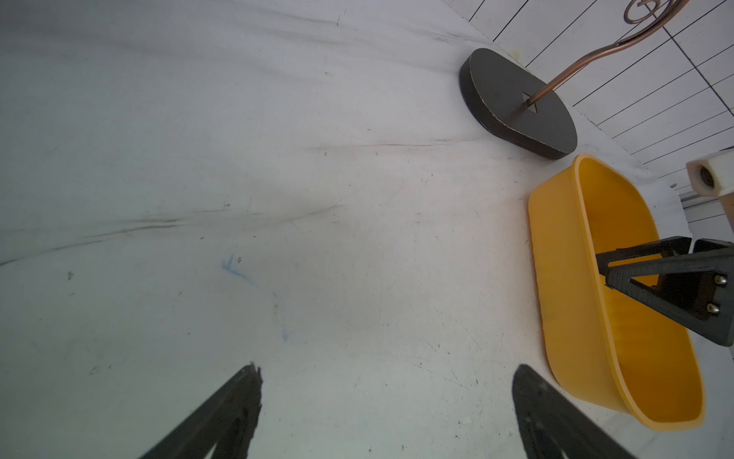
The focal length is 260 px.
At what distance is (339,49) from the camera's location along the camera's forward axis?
244 millimetres

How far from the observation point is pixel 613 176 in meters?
0.300

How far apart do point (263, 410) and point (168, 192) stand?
0.129m

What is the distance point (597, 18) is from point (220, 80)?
50.1 centimetres

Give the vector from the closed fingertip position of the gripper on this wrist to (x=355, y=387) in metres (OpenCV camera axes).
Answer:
(-0.014, 0.046, 0.073)

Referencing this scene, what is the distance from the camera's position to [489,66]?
1.060ft

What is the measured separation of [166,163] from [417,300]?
0.190 m

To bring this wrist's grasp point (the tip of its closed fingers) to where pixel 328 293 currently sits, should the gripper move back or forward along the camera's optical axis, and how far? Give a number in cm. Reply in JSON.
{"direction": "forward", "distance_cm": 8.2}

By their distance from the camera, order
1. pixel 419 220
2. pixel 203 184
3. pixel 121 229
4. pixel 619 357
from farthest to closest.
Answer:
pixel 619 357 > pixel 419 220 > pixel 203 184 > pixel 121 229

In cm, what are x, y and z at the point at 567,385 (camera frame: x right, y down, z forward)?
(16.6, 12.7, 22.4)

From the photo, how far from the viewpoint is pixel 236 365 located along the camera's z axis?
0.143m

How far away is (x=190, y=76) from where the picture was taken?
17.4 cm

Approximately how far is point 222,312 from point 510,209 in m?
0.290

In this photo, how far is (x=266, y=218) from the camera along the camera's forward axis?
0.172 m

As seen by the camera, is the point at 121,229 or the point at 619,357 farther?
the point at 619,357

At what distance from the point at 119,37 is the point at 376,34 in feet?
0.696

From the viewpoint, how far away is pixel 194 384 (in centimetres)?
13.3

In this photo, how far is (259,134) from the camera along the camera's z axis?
0.185 m

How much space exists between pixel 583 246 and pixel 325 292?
22.6 cm

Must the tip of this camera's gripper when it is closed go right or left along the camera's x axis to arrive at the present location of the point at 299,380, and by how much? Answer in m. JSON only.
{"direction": "left", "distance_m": 0.047}

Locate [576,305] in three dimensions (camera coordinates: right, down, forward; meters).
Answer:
(0.173, 0.062, 0.223)

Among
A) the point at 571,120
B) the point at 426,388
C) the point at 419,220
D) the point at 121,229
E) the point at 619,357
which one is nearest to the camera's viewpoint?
the point at 121,229

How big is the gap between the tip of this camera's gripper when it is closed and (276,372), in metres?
0.085

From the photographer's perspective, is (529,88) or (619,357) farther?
(529,88)

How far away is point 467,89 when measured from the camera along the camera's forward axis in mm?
306

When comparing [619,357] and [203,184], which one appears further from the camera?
[619,357]

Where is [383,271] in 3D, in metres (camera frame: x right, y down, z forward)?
(0.005, 0.030, 0.201)
